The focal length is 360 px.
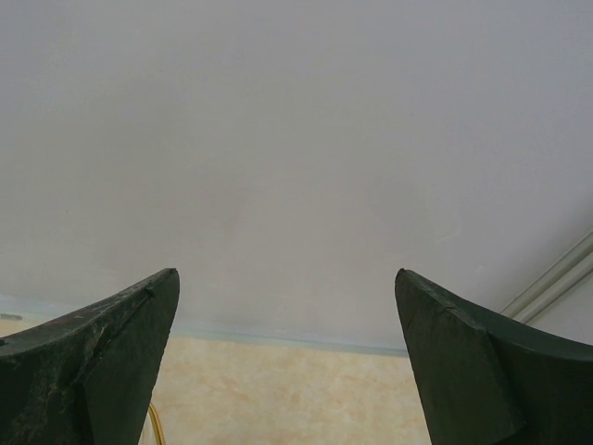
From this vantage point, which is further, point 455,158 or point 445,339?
point 455,158

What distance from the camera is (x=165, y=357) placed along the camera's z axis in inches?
20.26

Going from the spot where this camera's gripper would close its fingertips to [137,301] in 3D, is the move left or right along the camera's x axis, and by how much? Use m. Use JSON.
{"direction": "left", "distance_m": 0.044}

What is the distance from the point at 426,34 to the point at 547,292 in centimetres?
42.0

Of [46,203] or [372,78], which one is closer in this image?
[372,78]

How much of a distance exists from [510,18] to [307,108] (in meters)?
0.18

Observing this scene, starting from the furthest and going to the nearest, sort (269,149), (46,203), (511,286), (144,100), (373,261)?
(511,286) → (373,261) → (46,203) → (269,149) → (144,100)

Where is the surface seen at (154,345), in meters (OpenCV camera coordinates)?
(-0.048, 0.041, 0.123)

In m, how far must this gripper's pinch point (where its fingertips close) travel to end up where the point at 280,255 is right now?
0.33

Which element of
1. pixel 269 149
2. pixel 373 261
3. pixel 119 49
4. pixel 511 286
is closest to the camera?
pixel 119 49

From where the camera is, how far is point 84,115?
338mm

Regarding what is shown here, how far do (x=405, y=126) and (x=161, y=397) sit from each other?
0.45 meters

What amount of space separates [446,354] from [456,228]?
389 mm

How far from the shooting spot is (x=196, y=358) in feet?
1.73

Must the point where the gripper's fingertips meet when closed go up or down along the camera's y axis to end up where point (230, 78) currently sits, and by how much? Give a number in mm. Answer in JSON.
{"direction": "up", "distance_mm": 150}

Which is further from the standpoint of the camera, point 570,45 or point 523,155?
point 523,155

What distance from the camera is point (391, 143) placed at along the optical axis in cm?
37.1

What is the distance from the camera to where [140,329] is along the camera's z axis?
0.11 metres

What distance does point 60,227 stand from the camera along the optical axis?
432 mm

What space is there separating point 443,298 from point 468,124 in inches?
12.04

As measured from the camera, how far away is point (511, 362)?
7.2cm

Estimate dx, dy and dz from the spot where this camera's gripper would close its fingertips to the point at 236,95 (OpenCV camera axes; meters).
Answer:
(-0.051, -0.139, 0.181)

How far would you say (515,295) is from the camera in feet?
1.83

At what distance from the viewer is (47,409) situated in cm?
6.9

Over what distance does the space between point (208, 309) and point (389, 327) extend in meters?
0.30

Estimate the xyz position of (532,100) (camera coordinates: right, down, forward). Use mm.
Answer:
(225, -119, 343)

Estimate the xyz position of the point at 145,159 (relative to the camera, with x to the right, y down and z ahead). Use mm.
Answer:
(-155, -68, 374)
